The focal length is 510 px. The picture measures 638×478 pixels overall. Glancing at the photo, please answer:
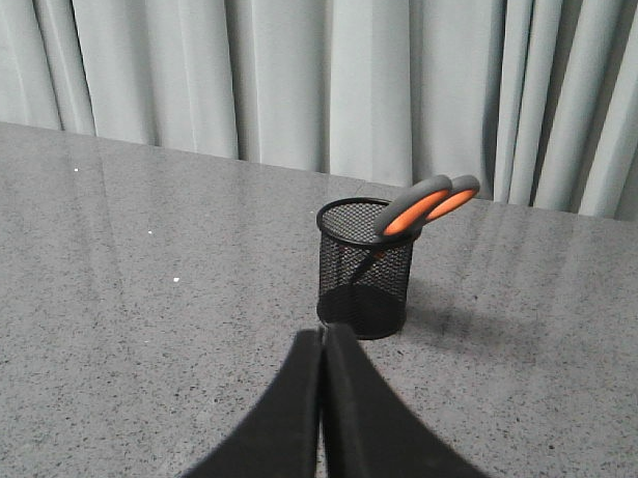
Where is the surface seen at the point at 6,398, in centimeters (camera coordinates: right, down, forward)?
(-22.3, 11.4, 37.2)

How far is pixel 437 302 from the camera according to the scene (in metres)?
0.491

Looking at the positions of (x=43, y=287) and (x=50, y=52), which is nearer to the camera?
(x=43, y=287)

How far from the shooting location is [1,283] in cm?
49.6

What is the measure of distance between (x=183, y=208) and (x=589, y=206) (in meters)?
0.563

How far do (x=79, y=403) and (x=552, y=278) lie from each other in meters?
0.453

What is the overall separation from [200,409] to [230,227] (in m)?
0.284

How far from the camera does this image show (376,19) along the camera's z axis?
0.665 metres

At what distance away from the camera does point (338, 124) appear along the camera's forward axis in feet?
2.478

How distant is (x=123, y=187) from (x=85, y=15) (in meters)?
0.305

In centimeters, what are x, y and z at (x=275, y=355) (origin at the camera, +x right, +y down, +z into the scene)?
(-3.6, 9.5, 41.9)

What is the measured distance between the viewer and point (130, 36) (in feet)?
2.599

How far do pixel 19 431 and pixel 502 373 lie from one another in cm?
35.1

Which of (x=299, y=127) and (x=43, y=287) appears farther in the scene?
(x=299, y=127)

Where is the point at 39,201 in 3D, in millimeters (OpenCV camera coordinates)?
(-357, -48, 660)

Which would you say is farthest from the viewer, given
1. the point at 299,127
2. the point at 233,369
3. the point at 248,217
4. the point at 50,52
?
the point at 50,52

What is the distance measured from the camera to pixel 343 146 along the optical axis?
0.767 m

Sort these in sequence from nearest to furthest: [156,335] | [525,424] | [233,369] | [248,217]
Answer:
1. [525,424]
2. [233,369]
3. [156,335]
4. [248,217]

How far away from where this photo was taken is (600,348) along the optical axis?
43.5 centimetres

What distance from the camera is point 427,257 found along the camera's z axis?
0.565 m

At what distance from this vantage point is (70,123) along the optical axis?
0.910m

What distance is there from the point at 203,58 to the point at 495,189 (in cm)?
47.4

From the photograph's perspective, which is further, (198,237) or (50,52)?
(50,52)
